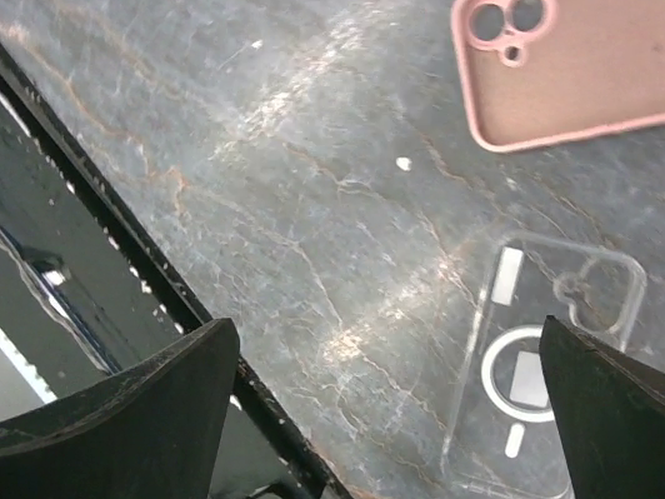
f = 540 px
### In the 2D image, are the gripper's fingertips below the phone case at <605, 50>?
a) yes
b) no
a

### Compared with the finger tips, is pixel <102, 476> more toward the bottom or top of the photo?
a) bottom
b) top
a

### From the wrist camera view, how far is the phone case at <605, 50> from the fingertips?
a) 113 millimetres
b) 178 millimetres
b

